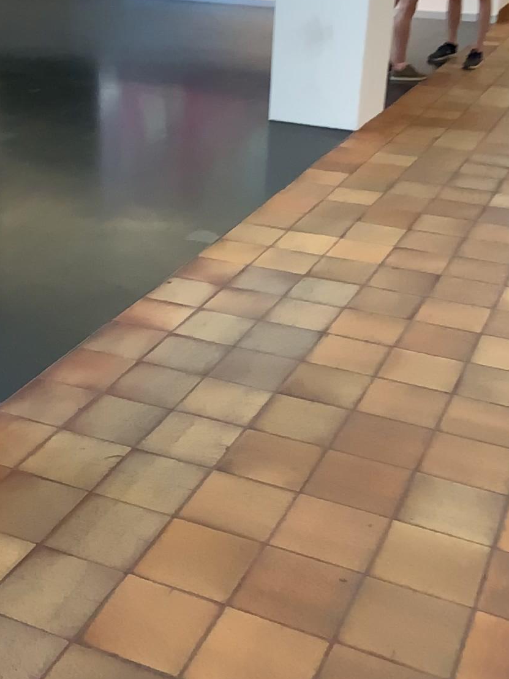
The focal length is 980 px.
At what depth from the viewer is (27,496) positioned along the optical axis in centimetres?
255

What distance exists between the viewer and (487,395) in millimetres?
3177

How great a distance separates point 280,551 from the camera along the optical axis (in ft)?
7.89

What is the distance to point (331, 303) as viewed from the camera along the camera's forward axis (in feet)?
12.4

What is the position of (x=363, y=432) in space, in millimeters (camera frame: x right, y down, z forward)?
(321, 274, 2930)

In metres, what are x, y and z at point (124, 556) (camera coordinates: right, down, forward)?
(-0.32, 0.52, 2.36)

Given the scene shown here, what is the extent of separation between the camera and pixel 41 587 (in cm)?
223

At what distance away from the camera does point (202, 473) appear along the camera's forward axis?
269cm

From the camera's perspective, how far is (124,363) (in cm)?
326

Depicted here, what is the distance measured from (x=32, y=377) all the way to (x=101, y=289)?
0.74 metres

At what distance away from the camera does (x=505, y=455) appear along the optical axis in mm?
2863

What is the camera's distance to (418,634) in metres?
2.17

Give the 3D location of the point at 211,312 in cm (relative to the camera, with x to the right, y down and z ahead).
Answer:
(-16, -10, 366)
